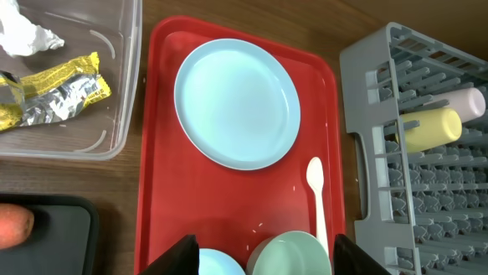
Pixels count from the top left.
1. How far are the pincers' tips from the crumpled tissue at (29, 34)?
about 31.9 centimetres
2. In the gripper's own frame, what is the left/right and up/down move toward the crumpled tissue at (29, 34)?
left by 23.1 centimetres, up by 5.9 centimetres
